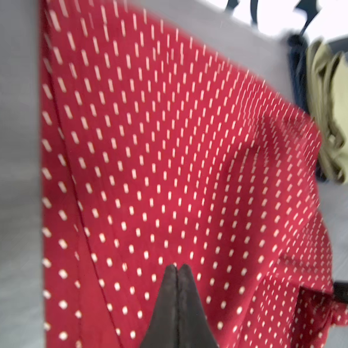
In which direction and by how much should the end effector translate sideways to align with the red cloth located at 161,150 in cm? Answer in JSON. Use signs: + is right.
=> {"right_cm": -1.0}
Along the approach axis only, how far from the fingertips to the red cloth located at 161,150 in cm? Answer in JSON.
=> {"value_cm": 9.8}
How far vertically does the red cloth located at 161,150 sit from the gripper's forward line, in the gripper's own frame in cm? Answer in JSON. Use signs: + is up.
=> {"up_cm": 2.3}
